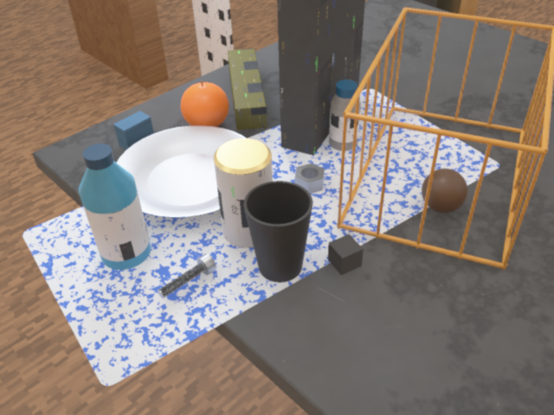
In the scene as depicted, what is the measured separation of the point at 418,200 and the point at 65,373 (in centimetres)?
104.8

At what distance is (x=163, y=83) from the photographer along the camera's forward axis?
2477 millimetres

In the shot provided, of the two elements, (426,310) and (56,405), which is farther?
(56,405)

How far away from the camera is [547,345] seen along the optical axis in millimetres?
585

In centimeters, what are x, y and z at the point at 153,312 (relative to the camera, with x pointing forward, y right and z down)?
(63.0, -13.6, 11.6)

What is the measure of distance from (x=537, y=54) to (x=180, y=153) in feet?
2.27

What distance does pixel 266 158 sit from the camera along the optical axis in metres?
0.63

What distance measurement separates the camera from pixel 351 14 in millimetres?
818

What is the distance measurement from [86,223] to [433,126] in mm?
534

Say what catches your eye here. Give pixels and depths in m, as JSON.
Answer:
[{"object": "nut", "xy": [310, 177], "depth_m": 0.797}, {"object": "bottle", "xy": [337, 116], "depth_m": 0.811}]

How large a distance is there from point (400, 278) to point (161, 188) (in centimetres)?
34.4

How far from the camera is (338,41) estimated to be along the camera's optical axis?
0.80 metres

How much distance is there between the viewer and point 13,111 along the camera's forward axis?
7.655ft

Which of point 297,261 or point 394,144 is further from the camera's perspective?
point 394,144

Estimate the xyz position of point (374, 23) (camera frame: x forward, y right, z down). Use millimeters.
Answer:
(1177, 201, -380)

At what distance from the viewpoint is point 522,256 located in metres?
0.68

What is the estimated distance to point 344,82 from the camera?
0.80 m

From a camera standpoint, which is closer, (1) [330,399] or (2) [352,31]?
(1) [330,399]
